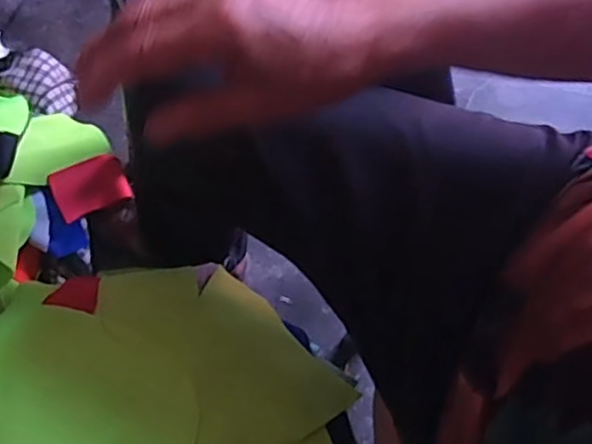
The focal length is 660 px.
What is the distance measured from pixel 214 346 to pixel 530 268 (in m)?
0.250

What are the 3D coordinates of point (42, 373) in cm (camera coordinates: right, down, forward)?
(-18.9, 11.3, 48.1)

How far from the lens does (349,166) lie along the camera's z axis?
0.432 m

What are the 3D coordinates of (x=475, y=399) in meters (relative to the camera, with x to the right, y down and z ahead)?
(0.097, 0.097, 0.373)

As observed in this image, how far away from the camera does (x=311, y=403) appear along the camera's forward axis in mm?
525

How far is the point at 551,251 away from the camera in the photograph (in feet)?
1.296

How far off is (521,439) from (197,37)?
25.5 cm

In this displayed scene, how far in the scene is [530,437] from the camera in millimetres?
345

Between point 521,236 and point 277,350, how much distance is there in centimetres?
22.2

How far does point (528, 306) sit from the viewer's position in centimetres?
37.7

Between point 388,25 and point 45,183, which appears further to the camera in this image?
point 45,183

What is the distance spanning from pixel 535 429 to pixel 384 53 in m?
0.202

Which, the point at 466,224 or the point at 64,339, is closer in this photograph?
the point at 466,224

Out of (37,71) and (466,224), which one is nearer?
(466,224)

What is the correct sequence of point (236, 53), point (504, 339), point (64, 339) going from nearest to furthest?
1. point (236, 53)
2. point (504, 339)
3. point (64, 339)

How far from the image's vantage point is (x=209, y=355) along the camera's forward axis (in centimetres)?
52.1

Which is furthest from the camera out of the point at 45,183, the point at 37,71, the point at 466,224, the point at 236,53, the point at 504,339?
the point at 37,71

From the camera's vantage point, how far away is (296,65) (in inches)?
11.82

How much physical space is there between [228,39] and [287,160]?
0.507 ft

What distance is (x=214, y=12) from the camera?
283 millimetres

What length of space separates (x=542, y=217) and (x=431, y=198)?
2.62 inches

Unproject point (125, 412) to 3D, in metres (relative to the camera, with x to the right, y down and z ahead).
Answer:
(-0.128, 0.142, 0.489)

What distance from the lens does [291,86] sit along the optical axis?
304 millimetres
